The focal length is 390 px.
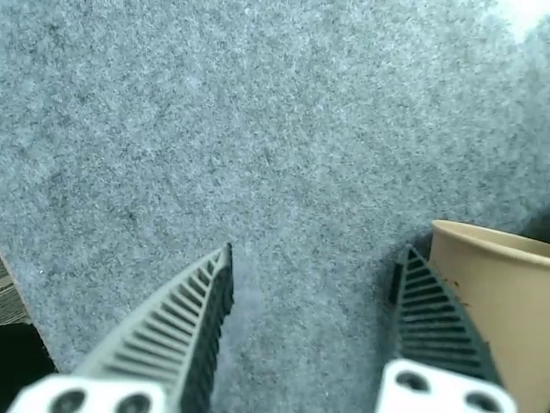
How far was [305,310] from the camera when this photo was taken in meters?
0.196

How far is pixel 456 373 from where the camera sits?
0.264ft

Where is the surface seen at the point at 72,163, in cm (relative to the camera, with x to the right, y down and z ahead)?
(-9.5, -2.0, 19.3)

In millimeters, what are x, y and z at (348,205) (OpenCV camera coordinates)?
(40, 1, 191)

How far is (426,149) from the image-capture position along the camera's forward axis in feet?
0.616

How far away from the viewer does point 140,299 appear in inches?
7.78

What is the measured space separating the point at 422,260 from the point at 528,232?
0.353 feet

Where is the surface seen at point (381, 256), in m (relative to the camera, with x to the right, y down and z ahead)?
(0.057, 0.026, 0.192)

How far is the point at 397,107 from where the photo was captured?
0.614 feet

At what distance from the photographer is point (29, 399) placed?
6.9 centimetres

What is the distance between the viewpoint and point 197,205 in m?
0.193

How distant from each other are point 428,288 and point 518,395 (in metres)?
0.057

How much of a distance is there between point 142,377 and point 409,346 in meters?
0.059

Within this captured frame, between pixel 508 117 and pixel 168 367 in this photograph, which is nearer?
pixel 168 367

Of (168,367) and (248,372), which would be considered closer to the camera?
(168,367)

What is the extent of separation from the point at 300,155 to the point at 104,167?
0.097 meters

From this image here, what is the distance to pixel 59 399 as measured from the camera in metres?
0.071

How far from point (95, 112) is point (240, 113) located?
0.070m

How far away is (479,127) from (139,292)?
0.184 m

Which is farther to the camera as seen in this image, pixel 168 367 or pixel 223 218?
pixel 223 218

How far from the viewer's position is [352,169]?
19.0cm
